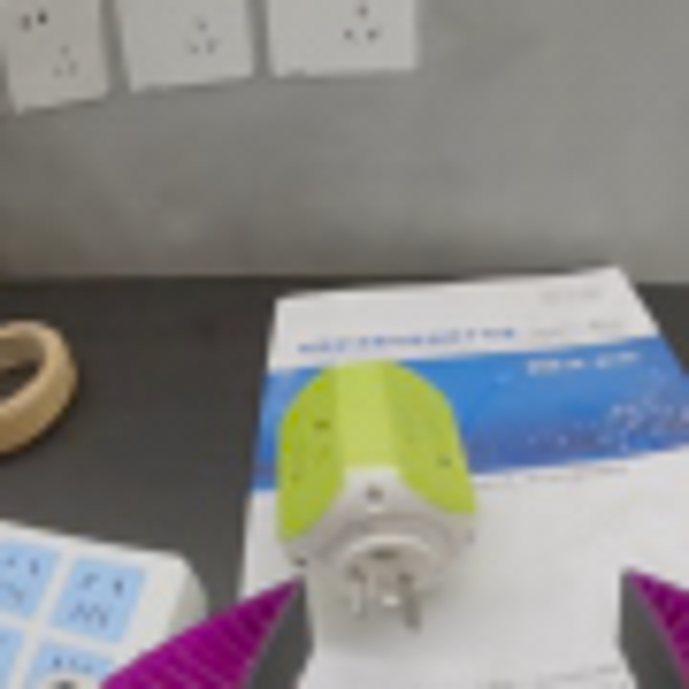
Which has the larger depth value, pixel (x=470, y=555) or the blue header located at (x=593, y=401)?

The blue header located at (x=593, y=401)

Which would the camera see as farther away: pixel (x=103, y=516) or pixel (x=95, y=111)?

Pixel (x=95, y=111)

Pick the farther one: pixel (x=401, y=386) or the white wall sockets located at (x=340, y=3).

The white wall sockets located at (x=340, y=3)

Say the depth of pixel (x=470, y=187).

Approx. 40.3 centimeters

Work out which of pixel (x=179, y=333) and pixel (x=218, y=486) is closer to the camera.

Pixel (x=218, y=486)

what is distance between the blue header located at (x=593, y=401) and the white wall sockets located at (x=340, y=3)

Approx. 25.8 centimeters

